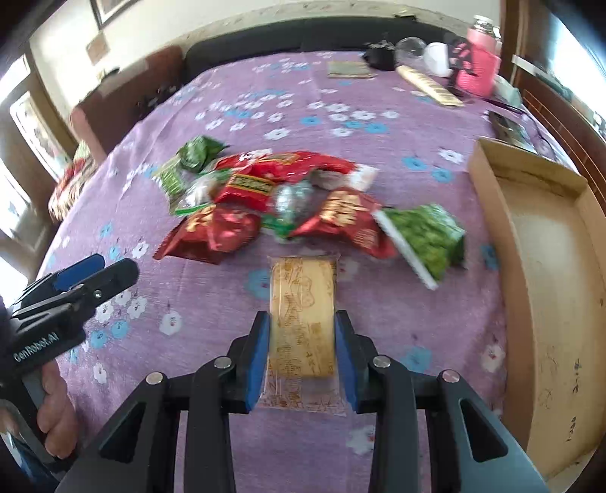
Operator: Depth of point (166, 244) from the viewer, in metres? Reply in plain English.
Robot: Point (166, 244) is at a depth of 0.137 m.
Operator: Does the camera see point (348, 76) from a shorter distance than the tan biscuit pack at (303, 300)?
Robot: no
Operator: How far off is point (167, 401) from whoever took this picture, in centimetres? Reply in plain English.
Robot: From the lens, point (167, 401) is about 5.8 cm away.
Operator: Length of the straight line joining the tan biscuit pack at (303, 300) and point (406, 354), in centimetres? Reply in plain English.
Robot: The actual distance between the tan biscuit pack at (303, 300) and point (406, 354) is close to 6.6 cm.
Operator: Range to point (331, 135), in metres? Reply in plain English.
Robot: Measured from the camera, point (331, 135) is 0.217 m away.
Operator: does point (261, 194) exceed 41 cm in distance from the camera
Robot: no
